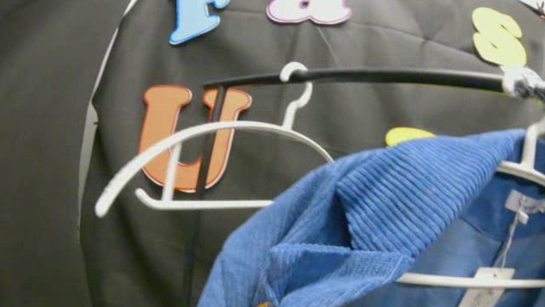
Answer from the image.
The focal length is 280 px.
Compute the depth of the point at column 198, row 158 in camera coordinates. Use mm.
582
The point at column 54, row 195 — depth (mm)?
545
Let me know the depth of the point at column 445, row 194. Use mm.
102
How far back from the lens is the point at column 439, row 39 (mm)?
527
How long would a straight line from the point at column 107, row 81 to the point at column 50, row 216 be (mm)?
446
Does the point at column 50, row 216 lie farther from the camera than the point at column 107, row 81? (yes/no)
No.
What's the camera's distance to the point at column 359, row 144 (mm)?
534
